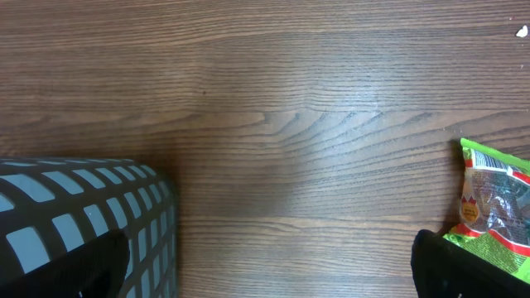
the green packet side-to-side offset (mm; use signs: + is right) ... 233
the green packet camera distance (mm) ... 276
